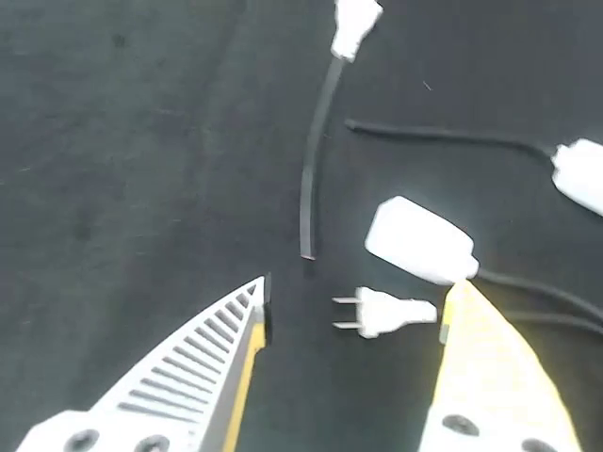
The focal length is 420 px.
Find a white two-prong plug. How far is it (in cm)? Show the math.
Location: (382, 313)
Edges: (379, 333), (388, 294)
Size in the image = sqrt((388 - 379)**2 + (333 - 294)**2) = 40 px
True size ~ 2.0 cm
Distance from the camera = focal length * true size / size in the image = 420 * 2.0 / 40 = 21.0 cm
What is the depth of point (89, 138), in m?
0.208
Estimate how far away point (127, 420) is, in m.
0.075
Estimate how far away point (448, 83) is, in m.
0.252
